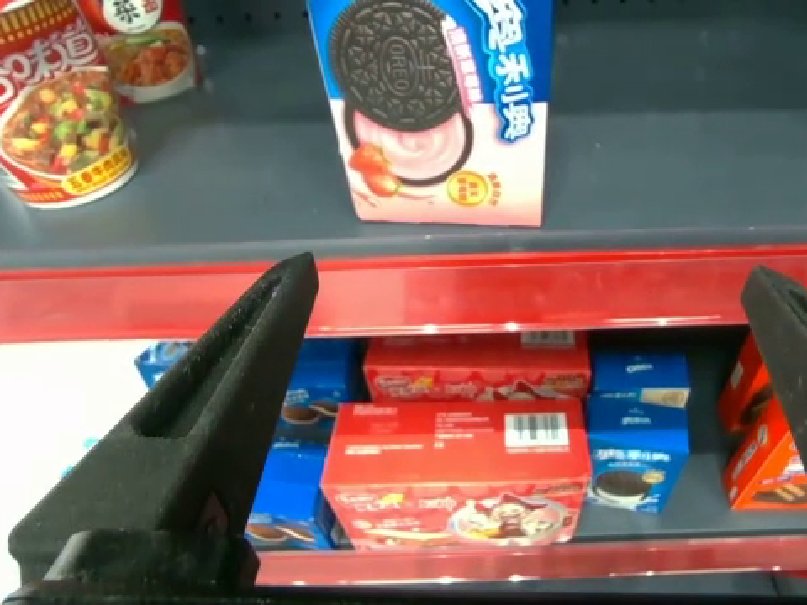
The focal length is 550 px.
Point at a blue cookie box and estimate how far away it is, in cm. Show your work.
Location: (427, 101)
Opposite edges: (332, 113), (547, 113)
Size in pixels = 547 - 332 = 215 px
True size ≈ 8.8 cm
Depth = focal length · true size / size in pixels = 550 · 8.8 / 215 = 22.5 cm
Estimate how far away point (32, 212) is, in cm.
28.5
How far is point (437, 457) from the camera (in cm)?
47.3
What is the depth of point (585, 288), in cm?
25.0
